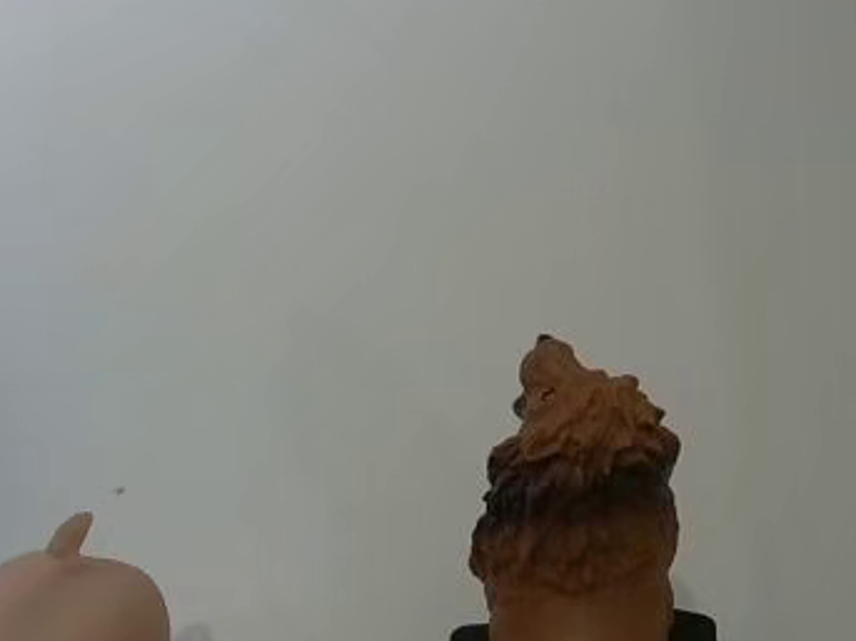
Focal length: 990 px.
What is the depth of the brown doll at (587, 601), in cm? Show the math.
True span ~ 3.0 cm
Opposite edges: (488, 596), (672, 606)
Span in the image = sqrt((672 - 488)**2 + (606 - 596)**2) = 184 px
Depth = focal length * true span / span in the image = 990 * 3.0 / 184 = 16.1 cm
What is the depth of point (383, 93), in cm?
30.6
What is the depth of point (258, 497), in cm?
21.8
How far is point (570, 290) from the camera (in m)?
0.26
